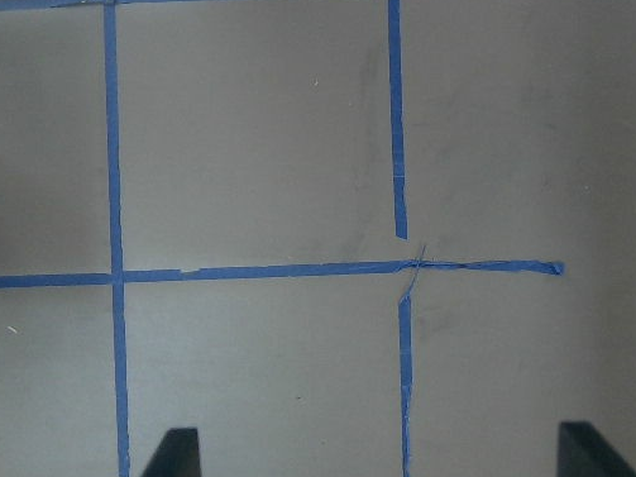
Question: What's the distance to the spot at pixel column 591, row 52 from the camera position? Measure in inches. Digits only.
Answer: 19.3

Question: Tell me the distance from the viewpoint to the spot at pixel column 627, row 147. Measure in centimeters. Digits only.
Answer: 49.4

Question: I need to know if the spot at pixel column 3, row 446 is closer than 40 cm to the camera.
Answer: No.

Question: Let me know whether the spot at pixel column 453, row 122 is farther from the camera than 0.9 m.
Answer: No.

